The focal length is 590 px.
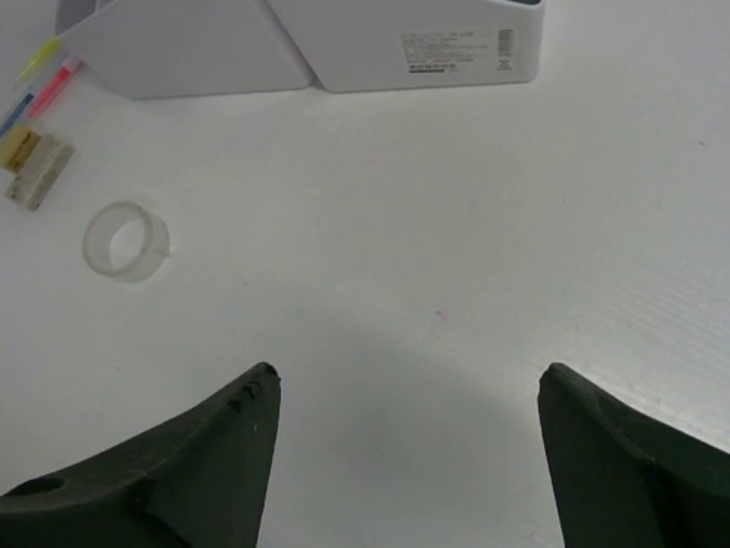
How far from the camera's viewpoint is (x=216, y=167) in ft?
1.33

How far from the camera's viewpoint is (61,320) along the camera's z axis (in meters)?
0.41

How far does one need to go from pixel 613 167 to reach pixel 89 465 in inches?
12.74

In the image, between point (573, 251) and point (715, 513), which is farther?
point (573, 251)

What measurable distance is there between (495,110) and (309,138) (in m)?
0.12

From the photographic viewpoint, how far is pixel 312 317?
36.2 centimetres

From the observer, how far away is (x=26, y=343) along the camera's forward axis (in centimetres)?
40.9

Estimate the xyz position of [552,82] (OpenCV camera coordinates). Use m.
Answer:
(0.117, -0.120, 0.358)

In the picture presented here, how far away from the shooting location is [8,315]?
0.42 meters

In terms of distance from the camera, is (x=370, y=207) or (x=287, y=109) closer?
(x=370, y=207)

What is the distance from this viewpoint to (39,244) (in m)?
0.42

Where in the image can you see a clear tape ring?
(125, 241)

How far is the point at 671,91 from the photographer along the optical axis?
33.7 cm

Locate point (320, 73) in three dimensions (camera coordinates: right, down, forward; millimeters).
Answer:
(-27, -126, 373)

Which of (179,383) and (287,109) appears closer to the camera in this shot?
(179,383)

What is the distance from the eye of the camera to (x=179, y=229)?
0.40 m

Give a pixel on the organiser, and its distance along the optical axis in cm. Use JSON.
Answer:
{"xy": [379, 36], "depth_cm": 32.8}

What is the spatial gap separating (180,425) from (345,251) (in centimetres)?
26.7

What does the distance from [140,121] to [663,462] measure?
42.5 centimetres
